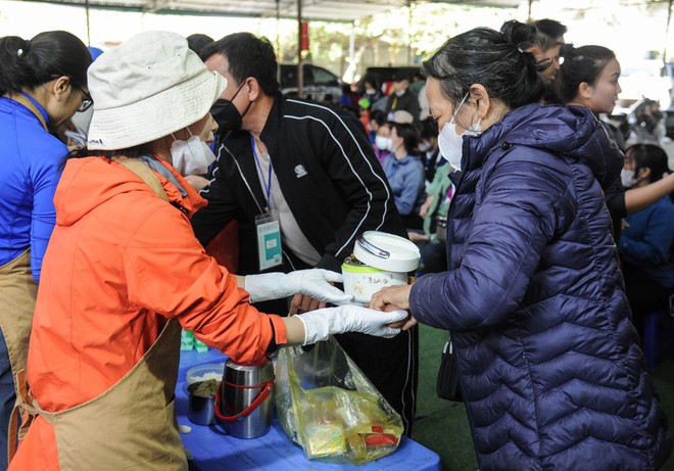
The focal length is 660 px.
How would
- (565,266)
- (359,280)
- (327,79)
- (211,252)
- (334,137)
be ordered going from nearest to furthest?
(565,266) → (359,280) → (334,137) → (211,252) → (327,79)

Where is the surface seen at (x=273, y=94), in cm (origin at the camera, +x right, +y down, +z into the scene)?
(-24, -53, 246)

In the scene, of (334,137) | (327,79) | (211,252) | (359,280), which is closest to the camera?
(359,280)

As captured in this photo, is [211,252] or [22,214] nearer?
[22,214]

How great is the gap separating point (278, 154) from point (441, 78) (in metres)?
0.97

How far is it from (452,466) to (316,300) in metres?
1.33

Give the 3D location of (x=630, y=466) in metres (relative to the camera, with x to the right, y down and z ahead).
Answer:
(0.64, 0.50, 1.43)

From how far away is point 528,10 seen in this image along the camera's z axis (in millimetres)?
10664

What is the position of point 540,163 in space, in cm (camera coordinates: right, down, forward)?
(41, -14, 133)

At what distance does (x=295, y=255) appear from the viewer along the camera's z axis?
2660mm

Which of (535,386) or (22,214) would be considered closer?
(535,386)

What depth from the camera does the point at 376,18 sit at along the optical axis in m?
17.7

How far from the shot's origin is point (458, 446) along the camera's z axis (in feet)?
10.5

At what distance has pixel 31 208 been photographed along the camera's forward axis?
2.07m

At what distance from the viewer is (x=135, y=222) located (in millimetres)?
1352

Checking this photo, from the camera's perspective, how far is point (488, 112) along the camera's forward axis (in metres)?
1.54

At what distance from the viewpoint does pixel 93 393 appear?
1.42m

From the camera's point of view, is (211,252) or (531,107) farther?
(211,252)

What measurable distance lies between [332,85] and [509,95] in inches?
610

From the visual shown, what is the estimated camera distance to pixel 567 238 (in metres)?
1.37

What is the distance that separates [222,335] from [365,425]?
60cm

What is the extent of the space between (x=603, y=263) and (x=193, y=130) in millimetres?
990

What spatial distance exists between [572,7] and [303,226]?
1142cm
